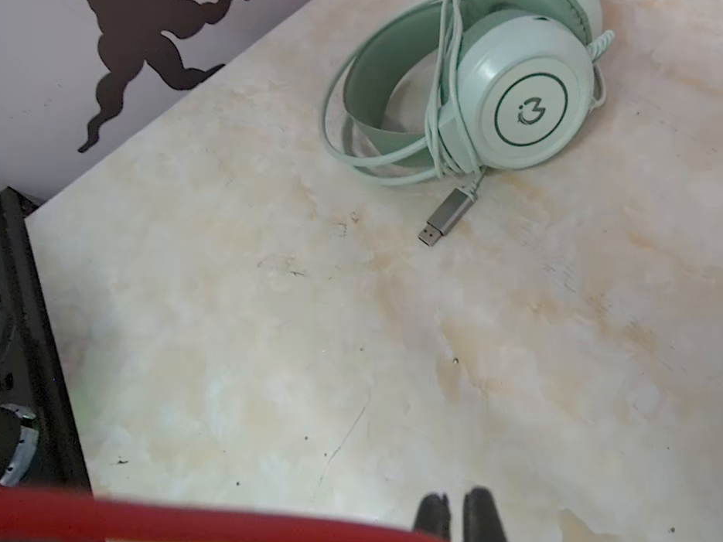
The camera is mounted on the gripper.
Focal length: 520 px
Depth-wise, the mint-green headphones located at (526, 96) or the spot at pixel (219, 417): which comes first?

The mint-green headphones located at (526, 96)

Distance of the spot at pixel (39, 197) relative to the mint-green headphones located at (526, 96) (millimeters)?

Roughly 578 millimeters

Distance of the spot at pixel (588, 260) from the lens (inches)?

Roughly 12.4 inches

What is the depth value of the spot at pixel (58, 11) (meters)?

Roughly 0.563 meters

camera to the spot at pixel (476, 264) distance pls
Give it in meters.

Roughly 0.348 meters

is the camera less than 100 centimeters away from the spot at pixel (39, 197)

Yep

